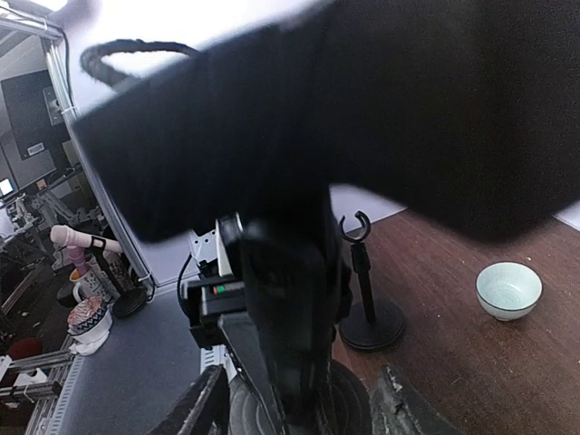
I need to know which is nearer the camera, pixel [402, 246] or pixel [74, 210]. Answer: Pixel [402, 246] is nearer the lens.
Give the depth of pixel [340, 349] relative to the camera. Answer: I'd say 464mm.
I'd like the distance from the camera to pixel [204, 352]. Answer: It's about 525mm away.
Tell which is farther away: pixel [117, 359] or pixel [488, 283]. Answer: Pixel [117, 359] sits farther back.
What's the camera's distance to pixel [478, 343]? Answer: It's 377mm away.
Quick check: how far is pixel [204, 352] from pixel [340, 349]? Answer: The distance is about 255mm.
